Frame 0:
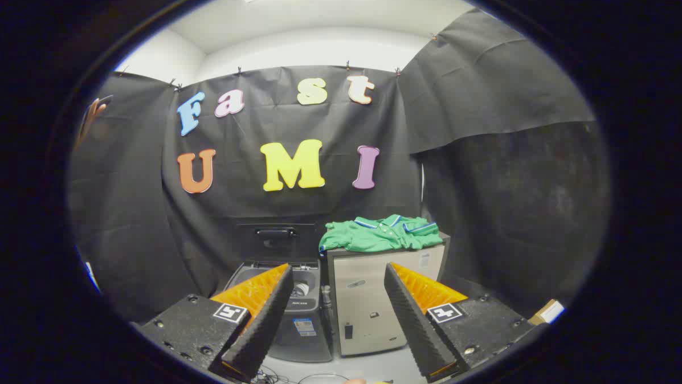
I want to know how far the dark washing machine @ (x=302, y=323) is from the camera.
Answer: around 48.0 cm
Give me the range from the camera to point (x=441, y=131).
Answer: around 68.3 cm
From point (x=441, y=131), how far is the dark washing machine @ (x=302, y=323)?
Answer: around 105.1 cm
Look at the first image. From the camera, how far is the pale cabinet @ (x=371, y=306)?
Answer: around 51.0 cm
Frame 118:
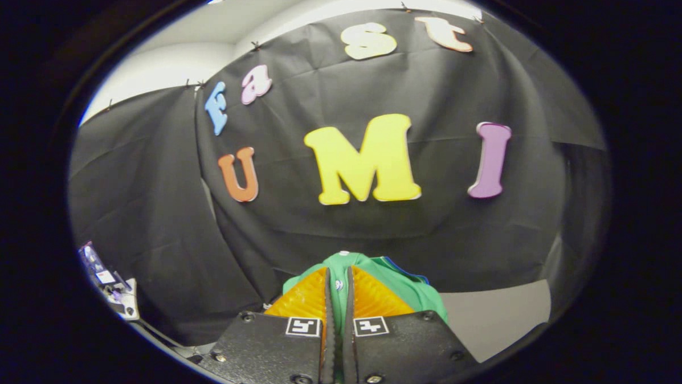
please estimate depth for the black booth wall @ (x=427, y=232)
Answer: around 57.7 cm
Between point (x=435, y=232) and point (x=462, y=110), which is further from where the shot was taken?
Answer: point (x=435, y=232)
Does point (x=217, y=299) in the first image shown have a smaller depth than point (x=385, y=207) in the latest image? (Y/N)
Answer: Y
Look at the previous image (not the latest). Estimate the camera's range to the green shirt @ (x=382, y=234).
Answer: around 55.1 cm
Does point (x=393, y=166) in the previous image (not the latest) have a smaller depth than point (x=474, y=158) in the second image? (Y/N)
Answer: N
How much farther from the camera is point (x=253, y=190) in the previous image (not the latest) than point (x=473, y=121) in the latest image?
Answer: 61.4 cm
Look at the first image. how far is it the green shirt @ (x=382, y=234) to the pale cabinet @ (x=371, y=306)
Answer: around 30.5 cm
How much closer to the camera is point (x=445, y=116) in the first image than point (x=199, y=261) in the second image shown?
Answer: 21.2 cm
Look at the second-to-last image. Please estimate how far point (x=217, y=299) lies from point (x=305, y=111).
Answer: around 106.3 cm
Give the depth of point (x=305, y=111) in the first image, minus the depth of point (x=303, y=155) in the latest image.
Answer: 30.8 cm
